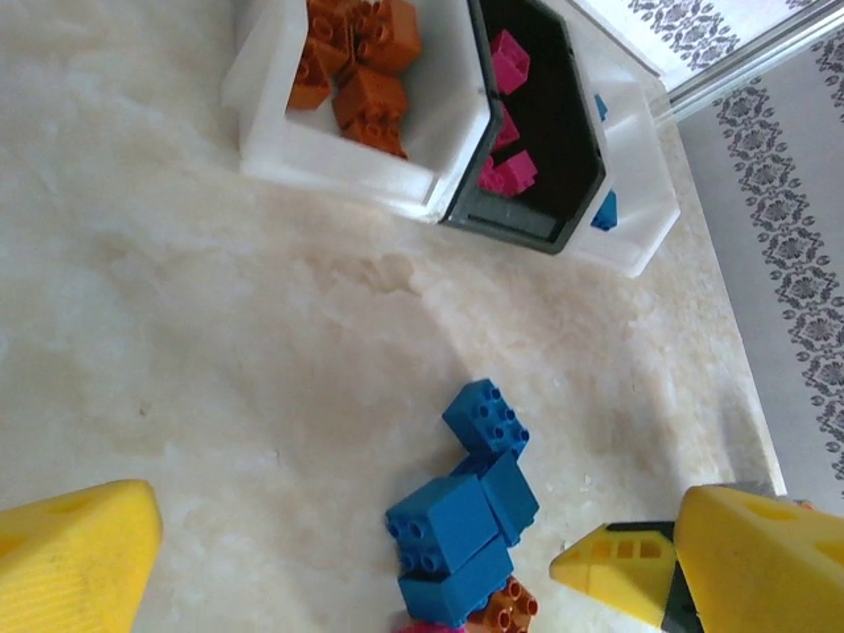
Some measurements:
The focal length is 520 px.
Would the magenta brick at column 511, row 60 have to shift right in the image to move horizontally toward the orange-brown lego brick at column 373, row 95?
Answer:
No.
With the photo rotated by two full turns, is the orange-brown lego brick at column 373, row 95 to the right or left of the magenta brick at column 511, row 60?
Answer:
Left.
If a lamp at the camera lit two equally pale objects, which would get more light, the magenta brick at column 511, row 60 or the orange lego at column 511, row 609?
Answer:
The orange lego.
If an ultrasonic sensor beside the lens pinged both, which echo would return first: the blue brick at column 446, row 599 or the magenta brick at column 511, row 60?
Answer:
The blue brick.
